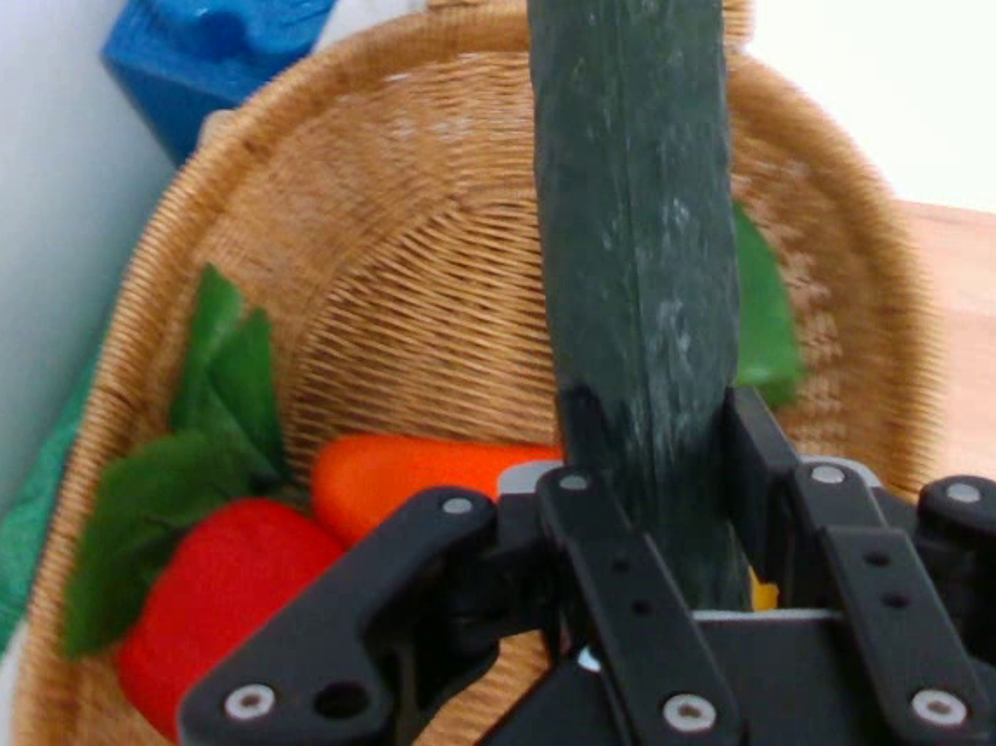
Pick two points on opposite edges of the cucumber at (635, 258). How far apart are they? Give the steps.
True size ≈ 3.4 cm
Edge pixels: (544, 264), (736, 253)
Size in pixels = √((736 - 544)² + (264 - 253)²) = 192 px
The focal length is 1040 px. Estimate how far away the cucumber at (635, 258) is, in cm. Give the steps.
Depth = focal length × true size / size in pixels = 1040 × 3.4 / 192 = 18.4 cm
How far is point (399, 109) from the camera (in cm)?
39.7
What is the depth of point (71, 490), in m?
0.314
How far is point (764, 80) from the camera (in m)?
0.373
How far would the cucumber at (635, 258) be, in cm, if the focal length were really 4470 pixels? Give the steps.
Depth = focal length × true size / size in pixels = 4470 × 3.4 / 192 = 79.2 cm
